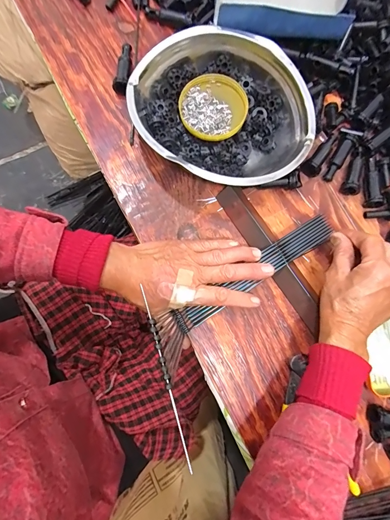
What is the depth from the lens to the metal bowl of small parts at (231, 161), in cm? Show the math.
Edge pixels: (126, 105), (313, 105)
True size across the view ≈ 22.8 cm
Size in the image = 313 - 126 = 187 px
Focal length ≈ 310 px
Depth = focal length · true size / size in the image = 310 · 22.8 / 187 = 37.8 cm
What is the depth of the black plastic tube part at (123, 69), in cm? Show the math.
Edge pixels: (129, 44), (117, 94)
True size across the view ≈ 6.6 cm
Size in the image = √((129 - 117)² + (94 - 44)²) = 51 px
Depth = focal length · true size / size in the image = 310 · 6.6 / 51 = 40.1 cm
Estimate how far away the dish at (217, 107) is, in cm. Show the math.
Edge pixels: (178, 107), (248, 107)
True size across the view ≈ 8.8 cm
Size in the image = 248 - 178 = 70 px
Depth = focal length · true size / size in the image = 310 · 8.8 / 70 = 39.0 cm
